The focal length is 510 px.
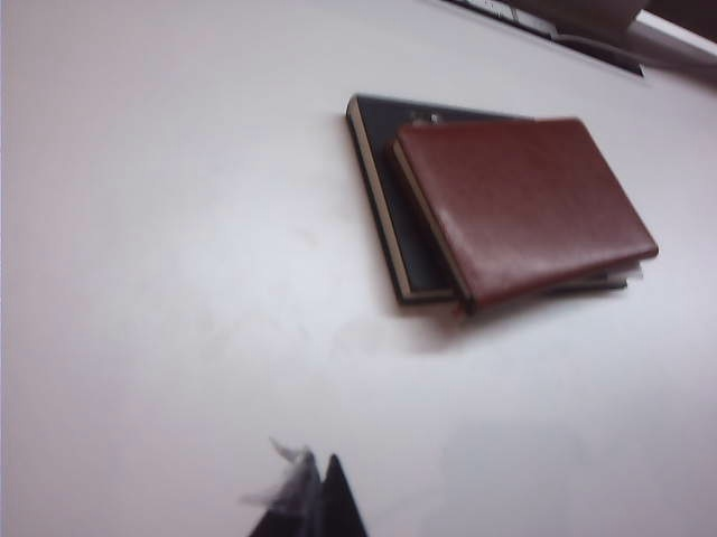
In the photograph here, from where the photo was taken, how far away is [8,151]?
29.4 cm

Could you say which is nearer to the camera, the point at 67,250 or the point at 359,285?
the point at 67,250

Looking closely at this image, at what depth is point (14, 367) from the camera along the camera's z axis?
24.8 centimetres

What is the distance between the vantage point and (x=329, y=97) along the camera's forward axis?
42.4cm

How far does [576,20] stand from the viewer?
0.686 m

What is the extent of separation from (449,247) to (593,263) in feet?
0.429

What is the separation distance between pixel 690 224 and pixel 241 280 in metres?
0.512

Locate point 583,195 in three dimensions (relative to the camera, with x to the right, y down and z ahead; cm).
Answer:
(18.2, -6.3, 43.2)

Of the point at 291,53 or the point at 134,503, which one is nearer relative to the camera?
the point at 134,503

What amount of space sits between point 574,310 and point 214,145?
315mm

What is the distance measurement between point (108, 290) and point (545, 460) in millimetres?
298

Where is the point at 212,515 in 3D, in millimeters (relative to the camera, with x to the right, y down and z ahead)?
(-78, 122, 255)

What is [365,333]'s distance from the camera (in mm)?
337

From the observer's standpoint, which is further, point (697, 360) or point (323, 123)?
point (697, 360)

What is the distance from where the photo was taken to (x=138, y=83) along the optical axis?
0.352m

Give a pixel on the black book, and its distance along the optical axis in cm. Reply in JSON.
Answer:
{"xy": [385, 206], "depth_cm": 36.8}

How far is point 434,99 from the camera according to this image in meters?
0.482

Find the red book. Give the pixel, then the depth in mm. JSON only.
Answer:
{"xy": [524, 206], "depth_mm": 393}

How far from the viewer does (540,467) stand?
0.347 metres
